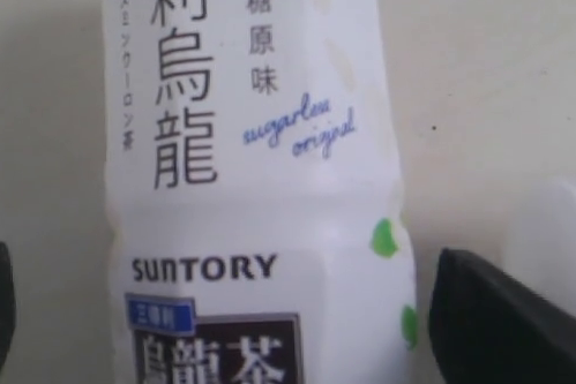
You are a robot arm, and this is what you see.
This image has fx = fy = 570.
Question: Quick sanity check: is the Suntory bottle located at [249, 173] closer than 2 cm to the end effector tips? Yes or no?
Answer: no

